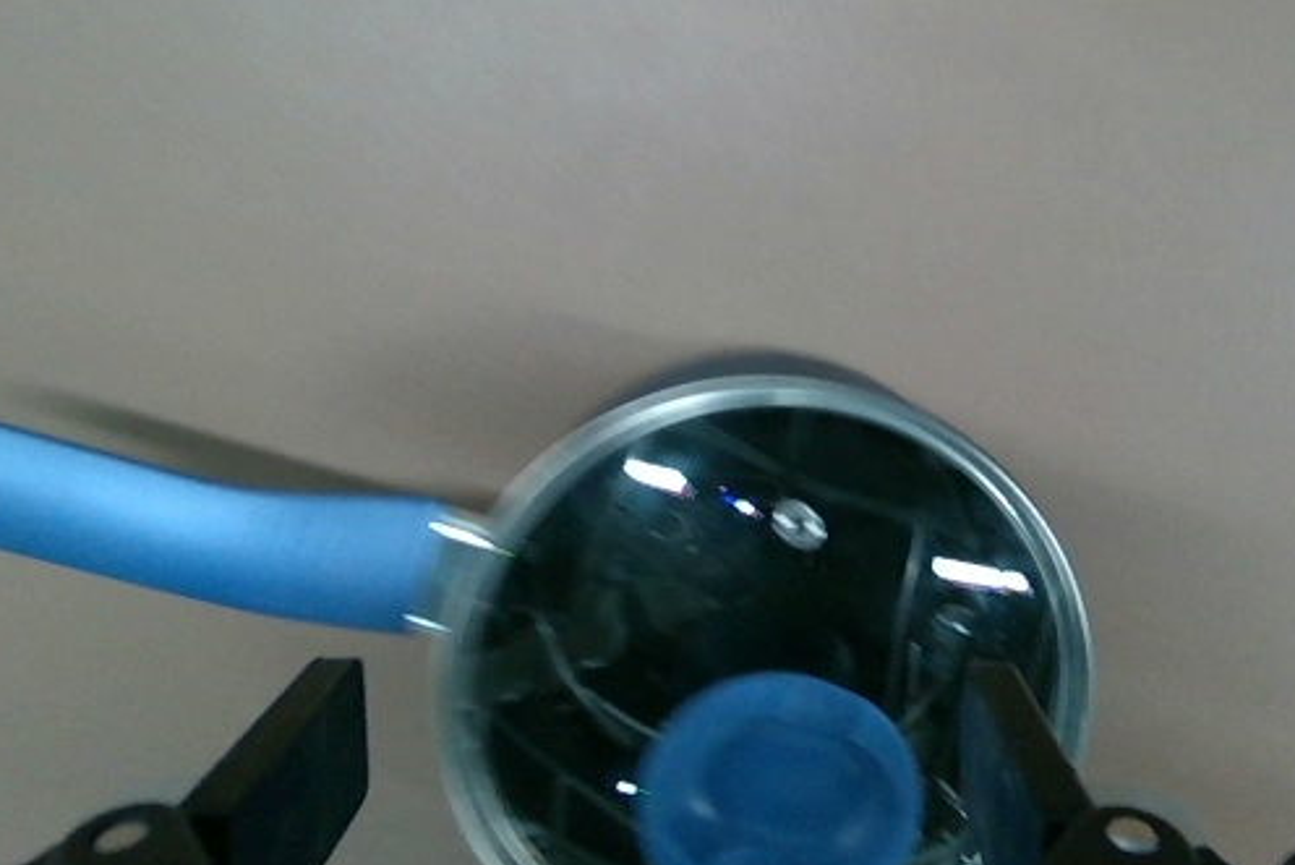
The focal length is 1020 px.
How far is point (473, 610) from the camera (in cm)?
26.6
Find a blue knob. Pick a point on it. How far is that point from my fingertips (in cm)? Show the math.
Where the fingertips would meet: pixel (667, 681), depth ≈ 16.4 cm
Blue knob: pixel (779, 795), depth ≈ 21.8 cm
Forward = object depth - fingertip depth = 21.8 - 16.4 = 5.4 cm
Right of the fingertips ≈ 2.1 cm
Down from the fingertips ≈ 4.5 cm
Distance = √(forward² + right² + down²) = √(5.4² + 2.1² + 4.5²) = 7.3 cm
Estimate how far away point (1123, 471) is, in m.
0.355
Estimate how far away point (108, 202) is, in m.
0.323
